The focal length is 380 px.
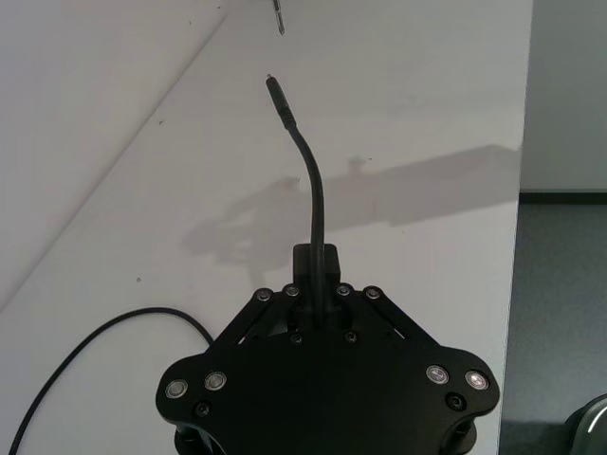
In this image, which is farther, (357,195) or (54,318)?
(54,318)

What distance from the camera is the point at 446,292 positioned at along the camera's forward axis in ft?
0.87

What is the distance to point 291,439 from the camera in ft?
0.28

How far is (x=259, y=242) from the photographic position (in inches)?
13.83

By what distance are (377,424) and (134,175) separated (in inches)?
19.32

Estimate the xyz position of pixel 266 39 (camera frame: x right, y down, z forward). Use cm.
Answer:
(-6.2, -31.1, 60.0)

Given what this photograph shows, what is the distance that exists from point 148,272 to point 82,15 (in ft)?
1.18

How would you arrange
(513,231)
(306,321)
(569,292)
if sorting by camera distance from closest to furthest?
(306,321)
(513,231)
(569,292)

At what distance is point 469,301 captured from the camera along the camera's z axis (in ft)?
0.84

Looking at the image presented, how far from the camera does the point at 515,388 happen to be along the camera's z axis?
90.1cm

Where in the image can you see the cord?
[318, 190]

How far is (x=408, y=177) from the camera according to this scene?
1.101ft

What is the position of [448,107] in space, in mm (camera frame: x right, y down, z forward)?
(143, -123, 370)

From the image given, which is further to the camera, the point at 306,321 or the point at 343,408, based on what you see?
the point at 306,321

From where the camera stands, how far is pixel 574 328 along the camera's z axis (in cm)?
93.1

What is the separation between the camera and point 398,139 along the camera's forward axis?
1.204 feet

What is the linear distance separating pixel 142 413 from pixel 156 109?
0.47 m

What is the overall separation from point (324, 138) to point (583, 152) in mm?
952
